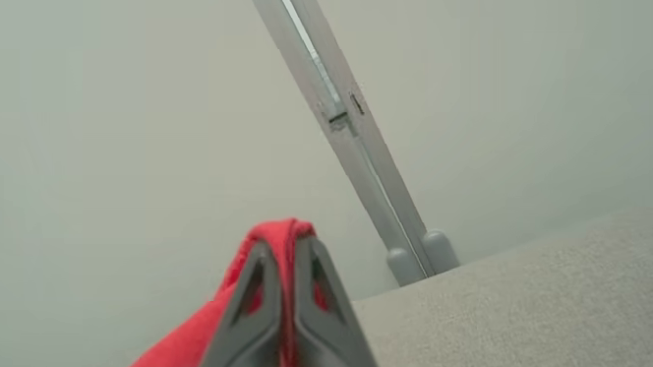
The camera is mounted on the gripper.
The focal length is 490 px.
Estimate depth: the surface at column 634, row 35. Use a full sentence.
The estimated depth of the surface at column 634, row 35 from the camera is 62.1cm.
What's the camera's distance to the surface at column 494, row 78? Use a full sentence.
Along the camera's viewing axis, the surface at column 494, row 78 is 65.8cm out.
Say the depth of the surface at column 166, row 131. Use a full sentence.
The camera depth at the surface at column 166, row 131 is 69.8cm.
